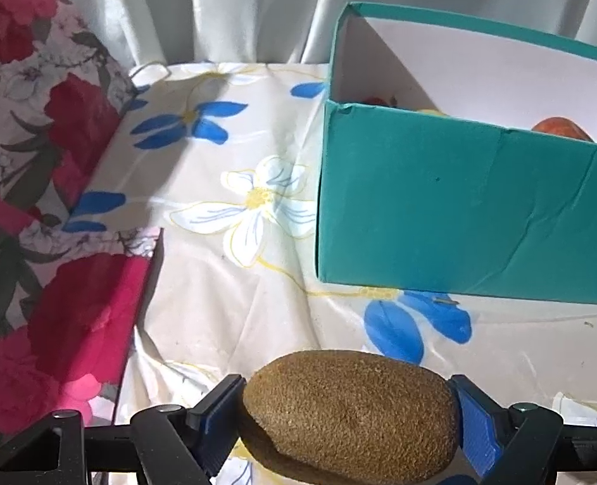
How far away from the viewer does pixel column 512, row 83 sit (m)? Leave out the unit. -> 0.370
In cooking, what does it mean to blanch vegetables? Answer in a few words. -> Boil briefly, then cool quickly
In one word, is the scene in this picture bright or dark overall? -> Bright
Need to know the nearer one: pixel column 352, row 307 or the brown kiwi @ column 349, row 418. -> brown kiwi @ column 349, row 418
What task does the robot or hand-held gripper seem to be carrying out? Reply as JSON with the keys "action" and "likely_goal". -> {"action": "moving a held item", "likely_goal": "placing it in the open container"}
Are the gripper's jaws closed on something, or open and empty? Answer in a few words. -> Closed around an object
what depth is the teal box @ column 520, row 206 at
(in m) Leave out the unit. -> 0.214
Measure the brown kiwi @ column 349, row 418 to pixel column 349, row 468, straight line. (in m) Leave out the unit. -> 0.014
